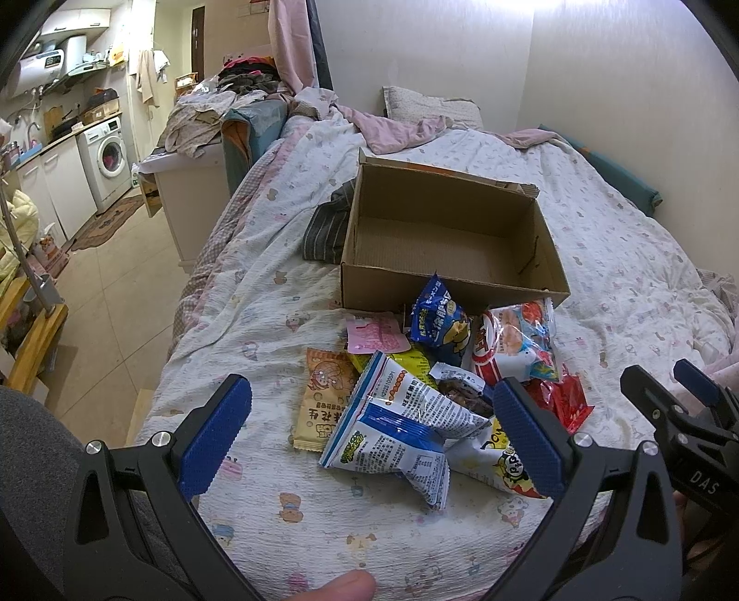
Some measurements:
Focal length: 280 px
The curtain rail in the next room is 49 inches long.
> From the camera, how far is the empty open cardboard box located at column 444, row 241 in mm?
447 mm
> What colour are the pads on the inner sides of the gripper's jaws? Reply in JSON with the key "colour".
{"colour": "blue"}
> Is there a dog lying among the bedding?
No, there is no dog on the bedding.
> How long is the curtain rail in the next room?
49 inches
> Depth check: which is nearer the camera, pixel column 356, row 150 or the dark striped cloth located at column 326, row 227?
The dark striped cloth located at column 326, row 227
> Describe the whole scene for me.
A black gripper reaches over a bed with a pale patterned sheet, where a pile of colourful snack packets lies in front of a cardboard box. Clothes are heaped to the left of the bed, and a kitchen area with a washing machine can be seen beyond a tiled floor.
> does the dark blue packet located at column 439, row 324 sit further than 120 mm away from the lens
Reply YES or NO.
YES
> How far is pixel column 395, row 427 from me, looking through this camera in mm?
193 mm
